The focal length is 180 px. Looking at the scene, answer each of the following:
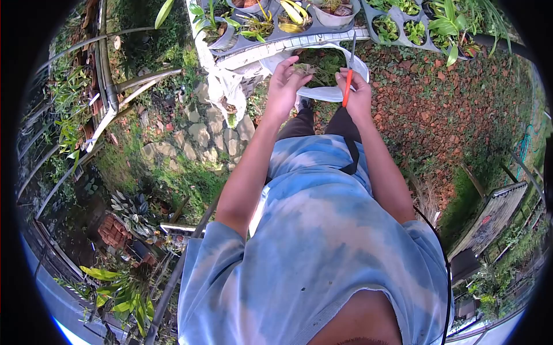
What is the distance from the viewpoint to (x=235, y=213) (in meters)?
0.357

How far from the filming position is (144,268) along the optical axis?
2.817 ft

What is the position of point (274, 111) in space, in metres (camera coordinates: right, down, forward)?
(-0.026, -0.134, 0.347)

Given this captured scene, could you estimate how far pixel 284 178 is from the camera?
1.204 ft

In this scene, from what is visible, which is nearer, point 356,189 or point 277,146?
point 356,189

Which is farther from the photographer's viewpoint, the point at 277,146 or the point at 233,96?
the point at 233,96

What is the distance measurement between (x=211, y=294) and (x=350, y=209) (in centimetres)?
23.6

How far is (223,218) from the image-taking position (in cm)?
35.4

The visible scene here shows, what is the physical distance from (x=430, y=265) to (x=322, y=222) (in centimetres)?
19.4

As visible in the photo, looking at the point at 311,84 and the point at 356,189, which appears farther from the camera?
the point at 311,84

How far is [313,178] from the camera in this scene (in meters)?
0.334

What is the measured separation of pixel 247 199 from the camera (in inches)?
14.19

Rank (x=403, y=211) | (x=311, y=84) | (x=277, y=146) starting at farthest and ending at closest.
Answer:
(x=311, y=84) → (x=277, y=146) → (x=403, y=211)

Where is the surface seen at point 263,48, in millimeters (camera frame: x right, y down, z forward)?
(-71, -384, 427)

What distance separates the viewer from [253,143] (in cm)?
36.4

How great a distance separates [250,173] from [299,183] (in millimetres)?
102

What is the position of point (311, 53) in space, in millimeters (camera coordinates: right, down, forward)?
(129, -641, 757)

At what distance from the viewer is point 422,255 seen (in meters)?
0.193

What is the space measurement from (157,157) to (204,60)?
5.301ft

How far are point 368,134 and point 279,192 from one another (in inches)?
9.51

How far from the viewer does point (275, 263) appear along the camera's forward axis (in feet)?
0.657

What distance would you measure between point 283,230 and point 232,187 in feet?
0.541

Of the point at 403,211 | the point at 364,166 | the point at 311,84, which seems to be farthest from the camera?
the point at 311,84
